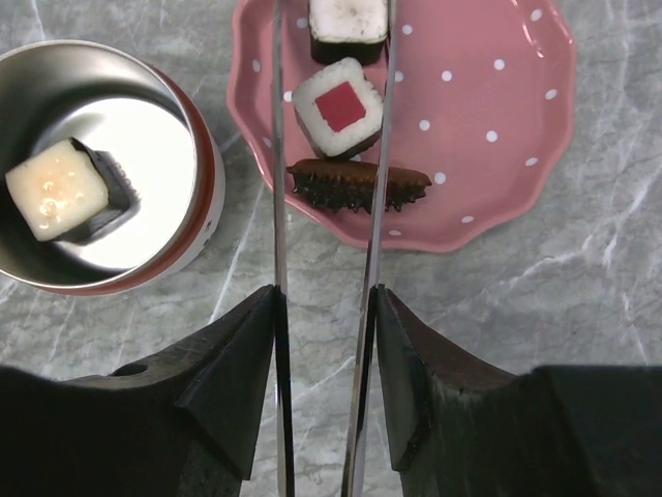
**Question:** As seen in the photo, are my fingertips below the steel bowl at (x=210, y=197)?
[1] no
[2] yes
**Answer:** 2

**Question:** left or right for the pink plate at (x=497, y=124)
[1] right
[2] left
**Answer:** 1

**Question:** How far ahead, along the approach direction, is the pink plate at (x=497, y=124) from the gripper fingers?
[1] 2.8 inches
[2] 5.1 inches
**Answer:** 2

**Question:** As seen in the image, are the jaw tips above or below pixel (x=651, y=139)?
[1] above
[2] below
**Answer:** 2

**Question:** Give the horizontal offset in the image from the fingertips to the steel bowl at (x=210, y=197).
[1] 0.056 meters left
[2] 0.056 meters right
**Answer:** 1

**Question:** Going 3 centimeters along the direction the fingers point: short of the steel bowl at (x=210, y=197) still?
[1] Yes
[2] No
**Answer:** 1

